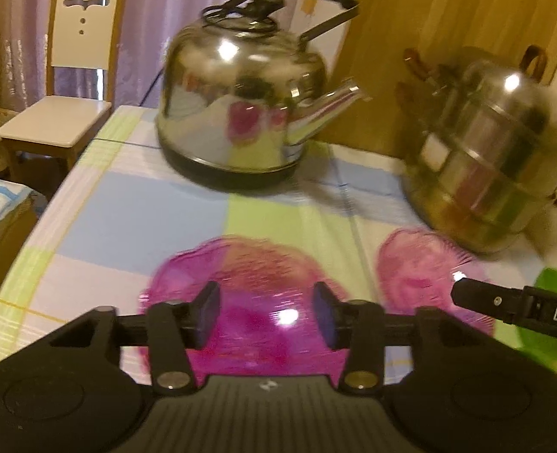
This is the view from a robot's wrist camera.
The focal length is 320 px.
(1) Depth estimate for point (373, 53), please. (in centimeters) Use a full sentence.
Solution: The depth of point (373, 53) is 47.1 centimeters.
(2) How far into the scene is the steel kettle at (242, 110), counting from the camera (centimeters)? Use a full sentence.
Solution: The depth of the steel kettle at (242, 110) is 34.2 centimeters.
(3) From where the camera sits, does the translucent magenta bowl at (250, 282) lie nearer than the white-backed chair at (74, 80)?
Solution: yes
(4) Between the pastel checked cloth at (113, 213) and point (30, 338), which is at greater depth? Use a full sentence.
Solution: Checking the pastel checked cloth at (113, 213) against point (30, 338), the farther from the camera turns out to be the pastel checked cloth at (113, 213).
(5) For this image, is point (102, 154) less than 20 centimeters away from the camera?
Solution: no
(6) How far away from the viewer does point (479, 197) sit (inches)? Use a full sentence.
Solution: Point (479, 197) lies at roughly 15.2 inches from the camera.
